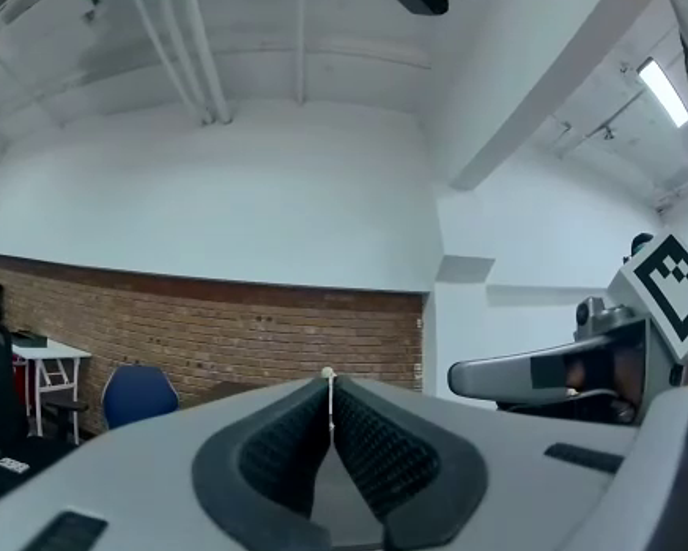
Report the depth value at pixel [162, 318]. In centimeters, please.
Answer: Close to 154.5 cm.
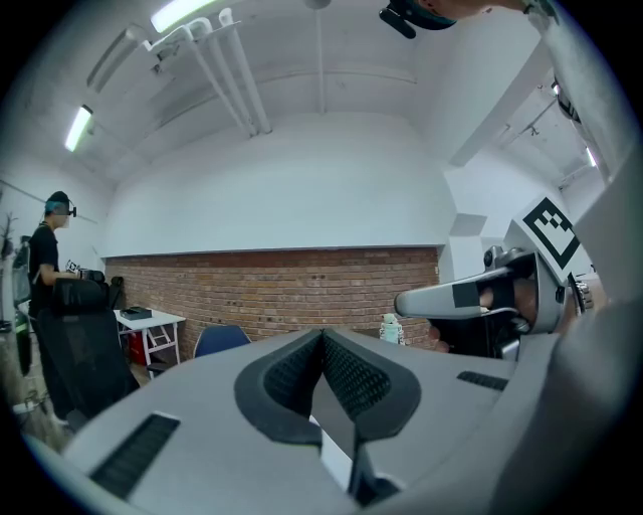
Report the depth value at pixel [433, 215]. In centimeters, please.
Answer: Close to 124.4 cm.
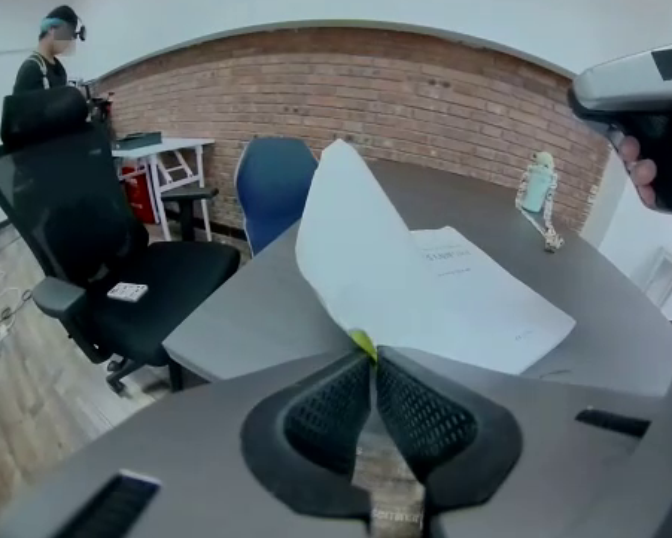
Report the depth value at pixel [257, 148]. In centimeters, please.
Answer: Close to 103.9 cm.
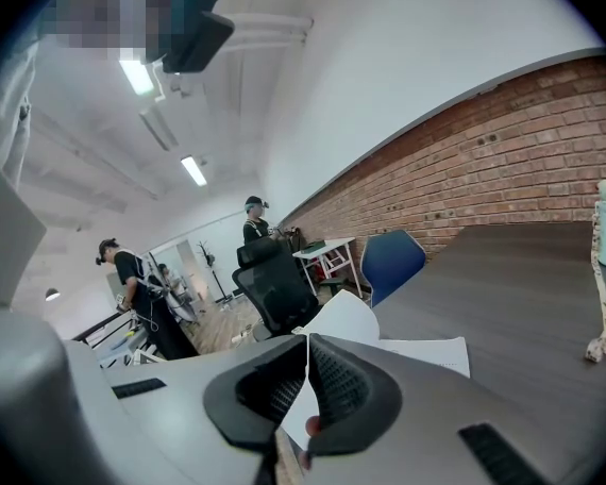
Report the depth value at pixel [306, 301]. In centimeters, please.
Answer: Close to 133.8 cm.
